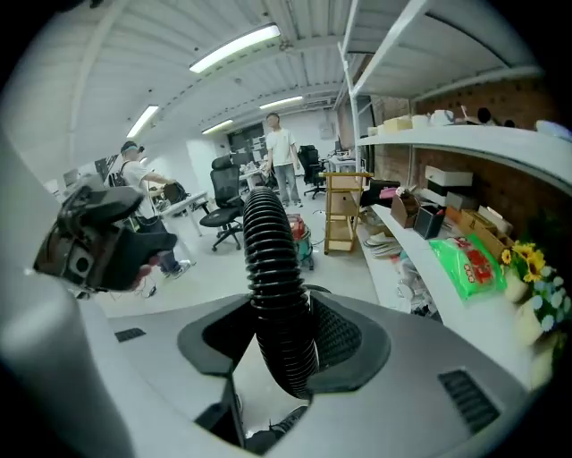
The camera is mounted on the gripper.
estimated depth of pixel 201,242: 209.2 centimeters
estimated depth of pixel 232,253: 168.4 centimeters
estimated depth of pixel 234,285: 120.8 centimeters
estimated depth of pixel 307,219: 212.7 centimeters
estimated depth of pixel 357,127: 95.1 centimeters
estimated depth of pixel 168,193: 143.1 centimeters
